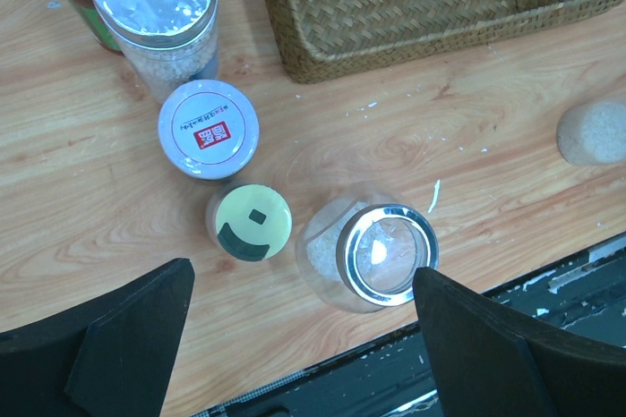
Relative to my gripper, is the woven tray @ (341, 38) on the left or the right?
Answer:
right
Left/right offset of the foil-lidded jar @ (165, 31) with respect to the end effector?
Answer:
0.065 m to the left
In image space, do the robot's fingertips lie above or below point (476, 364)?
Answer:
above
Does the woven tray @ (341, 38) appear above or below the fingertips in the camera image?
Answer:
above
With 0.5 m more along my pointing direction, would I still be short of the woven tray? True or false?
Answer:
false
